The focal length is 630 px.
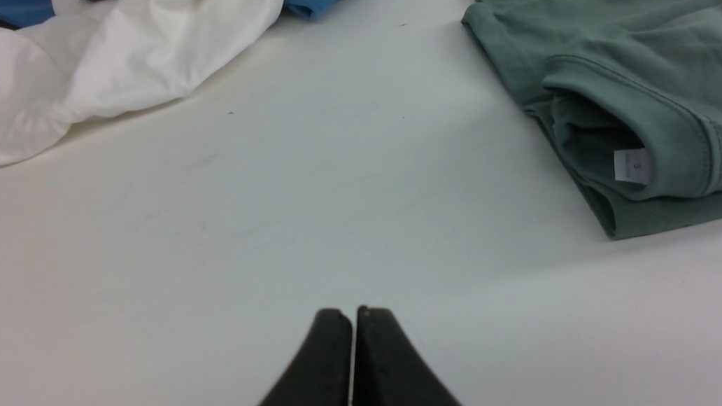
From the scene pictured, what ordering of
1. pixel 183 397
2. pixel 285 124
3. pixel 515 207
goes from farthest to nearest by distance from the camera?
pixel 285 124
pixel 515 207
pixel 183 397

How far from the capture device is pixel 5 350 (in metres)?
0.29

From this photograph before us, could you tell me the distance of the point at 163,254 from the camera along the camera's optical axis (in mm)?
319

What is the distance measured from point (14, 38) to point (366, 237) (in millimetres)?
341

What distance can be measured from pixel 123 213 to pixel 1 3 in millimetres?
310

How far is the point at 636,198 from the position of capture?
26.8cm

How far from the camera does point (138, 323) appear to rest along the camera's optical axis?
0.29 metres

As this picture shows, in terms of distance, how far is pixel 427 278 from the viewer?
0.28m

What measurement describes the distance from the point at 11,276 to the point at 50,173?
85mm

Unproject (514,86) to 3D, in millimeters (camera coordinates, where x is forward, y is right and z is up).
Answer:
(367, 88, 67)

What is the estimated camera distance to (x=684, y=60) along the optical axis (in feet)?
1.00

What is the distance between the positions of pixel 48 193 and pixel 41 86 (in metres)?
0.11

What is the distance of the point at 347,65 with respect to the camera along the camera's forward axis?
0.43 m

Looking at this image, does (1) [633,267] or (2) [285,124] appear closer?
(1) [633,267]

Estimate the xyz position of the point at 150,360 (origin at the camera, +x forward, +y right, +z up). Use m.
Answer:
(0.272, -0.091, -0.068)

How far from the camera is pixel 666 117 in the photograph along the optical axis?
0.27m

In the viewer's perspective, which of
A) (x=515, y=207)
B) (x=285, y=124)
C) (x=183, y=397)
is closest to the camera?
(x=183, y=397)

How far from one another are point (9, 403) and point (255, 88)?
238 millimetres

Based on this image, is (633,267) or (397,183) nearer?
(633,267)

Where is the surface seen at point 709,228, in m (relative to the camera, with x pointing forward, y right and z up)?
(0.276, 0.148, -0.011)

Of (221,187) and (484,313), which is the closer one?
(484,313)

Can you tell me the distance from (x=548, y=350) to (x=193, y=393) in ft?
0.46

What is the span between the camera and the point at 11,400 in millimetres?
268
